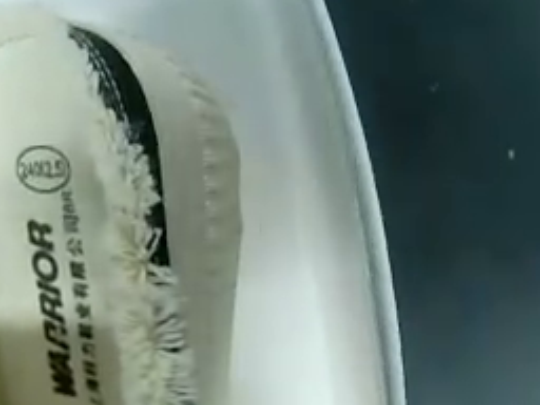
- Depth estimate for the point at (374, 338), please.
(A) 0.10 m (B) 0.03 m (C) 0.05 m (D) 0.18 m
- D
- Would you say the point at (311, 395) sits under 0.08 m away from the camera?
(A) Yes (B) No
- B
- For this image, determine the depth of the point at (492, 125).
(A) 0.19 m (B) 0.27 m
- A
